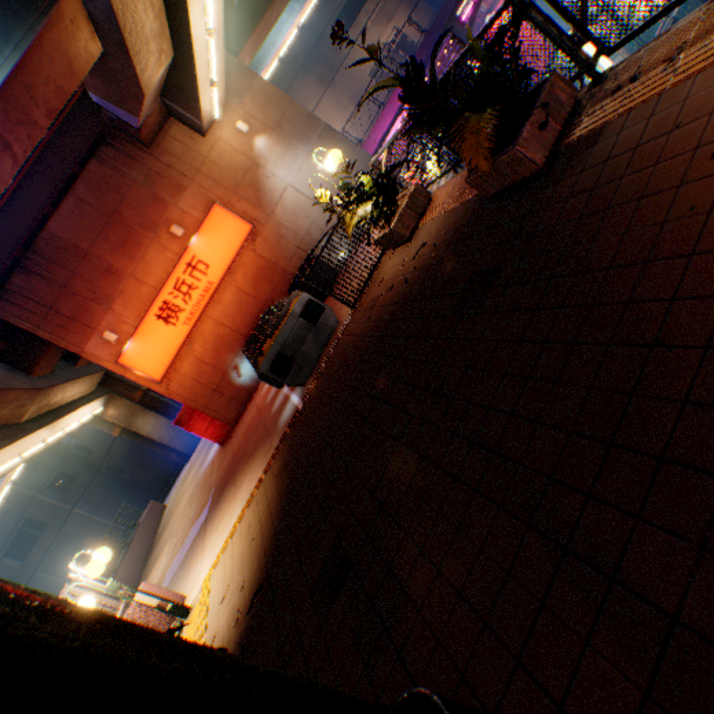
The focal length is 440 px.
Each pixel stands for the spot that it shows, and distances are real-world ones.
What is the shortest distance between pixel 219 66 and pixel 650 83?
44.4 ft

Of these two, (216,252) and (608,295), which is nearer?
(608,295)

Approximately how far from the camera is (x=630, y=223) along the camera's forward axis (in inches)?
117

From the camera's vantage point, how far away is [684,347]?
7.16 feet

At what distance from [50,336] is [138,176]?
628 centimetres

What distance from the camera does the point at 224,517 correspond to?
10216 mm

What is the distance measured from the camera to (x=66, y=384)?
20.0 m

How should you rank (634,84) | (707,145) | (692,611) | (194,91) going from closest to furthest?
(692,611) → (707,145) → (634,84) → (194,91)

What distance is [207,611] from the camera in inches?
299

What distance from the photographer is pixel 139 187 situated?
1563cm

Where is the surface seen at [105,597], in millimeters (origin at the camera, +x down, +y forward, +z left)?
(4580, 8831, 4800)

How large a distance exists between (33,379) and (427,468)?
19466mm

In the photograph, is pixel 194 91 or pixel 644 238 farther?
pixel 194 91

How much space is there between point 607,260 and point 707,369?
122cm

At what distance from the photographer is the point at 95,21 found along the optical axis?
9.01 meters

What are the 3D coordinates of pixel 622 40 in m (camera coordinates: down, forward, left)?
(-3.11, 4.08, -2.61)

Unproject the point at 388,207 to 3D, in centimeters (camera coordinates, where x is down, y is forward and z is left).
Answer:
(-286, 821, -61)

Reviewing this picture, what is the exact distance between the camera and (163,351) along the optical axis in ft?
52.5

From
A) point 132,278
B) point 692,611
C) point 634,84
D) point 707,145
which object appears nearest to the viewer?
point 692,611

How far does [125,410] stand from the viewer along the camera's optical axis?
2817cm

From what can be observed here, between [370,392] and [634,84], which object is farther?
[370,392]

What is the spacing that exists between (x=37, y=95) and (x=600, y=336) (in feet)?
38.1

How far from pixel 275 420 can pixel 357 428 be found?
5.42 metres
